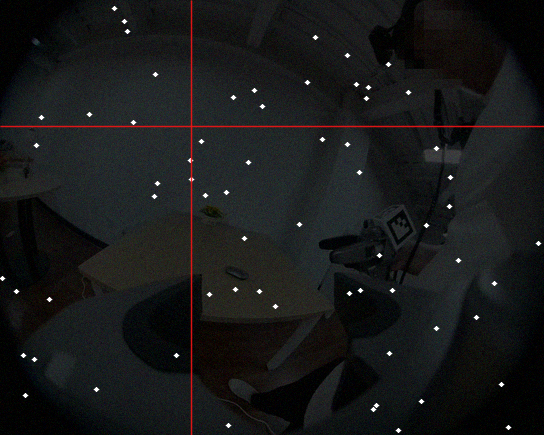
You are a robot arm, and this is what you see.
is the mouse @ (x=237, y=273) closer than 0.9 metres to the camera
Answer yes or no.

yes

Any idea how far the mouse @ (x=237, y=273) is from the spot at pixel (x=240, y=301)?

0.143 metres

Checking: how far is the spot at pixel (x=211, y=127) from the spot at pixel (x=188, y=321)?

1.454 metres

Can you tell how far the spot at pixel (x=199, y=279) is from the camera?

0.074 metres

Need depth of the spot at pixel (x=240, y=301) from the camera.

0.402 metres

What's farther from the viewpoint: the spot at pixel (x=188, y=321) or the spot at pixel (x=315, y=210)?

the spot at pixel (x=315, y=210)

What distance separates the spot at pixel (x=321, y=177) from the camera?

1.350 metres

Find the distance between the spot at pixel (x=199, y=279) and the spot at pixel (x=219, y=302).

0.397 metres

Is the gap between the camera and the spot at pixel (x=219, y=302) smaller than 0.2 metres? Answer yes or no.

no

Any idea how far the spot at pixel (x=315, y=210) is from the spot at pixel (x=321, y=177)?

0.384 metres

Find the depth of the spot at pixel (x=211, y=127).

1.029 metres

